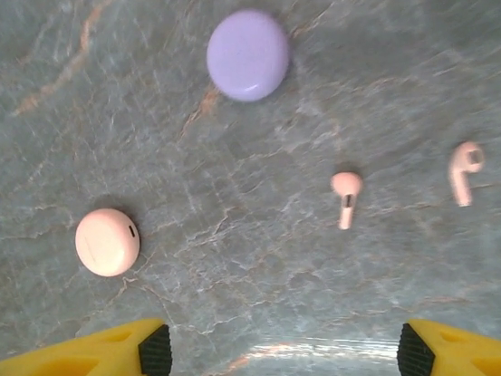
From the point of view of a person staring straight into this camera, is the pale pink earbud at <467, 157> toward their right or left?
1) right
2) left
2) left
Which half of the photo, left or right, would you crop off to get rid of the pale pink earbud at <467, 157>?
1) right
2) left
1) right
